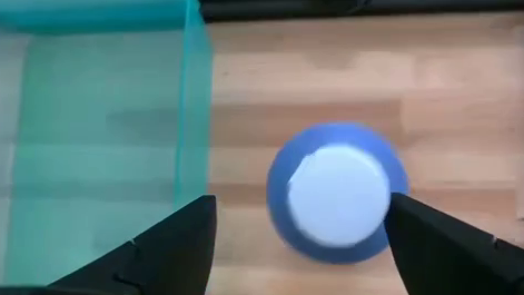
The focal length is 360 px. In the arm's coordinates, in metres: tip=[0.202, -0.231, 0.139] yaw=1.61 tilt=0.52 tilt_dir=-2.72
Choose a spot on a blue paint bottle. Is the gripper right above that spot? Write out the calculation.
Blue paint bottle: at (338, 195)
Going straight down, the gripper lands at: (307, 205)
Error right in the image ≈ 0.010 m
Error up in the image ≈ 0.004 m
Image right, in the arm's axes = (cos(yaw), sin(yaw)) = (cos(1.61), sin(1.61)) = (-0.039, 0.999)
Image up, in the arm's axes = (-sin(yaw), cos(yaw)) = (-0.999, -0.039)
Move = error right × image right + error up × image up = 0.010 × (-0.039, 0.999) + 0.004 × (-0.999, -0.039) = (-0.004, 0.010) m
Target = tip + move = (0.202, -0.231) + (-0.004, 0.010) = (0.198, -0.221) m
Distance to move = √((-0.004)² + 0.010²) = 0.011 m
Lined up (within 0.02 m)? 0.011 < 0.02, so yes
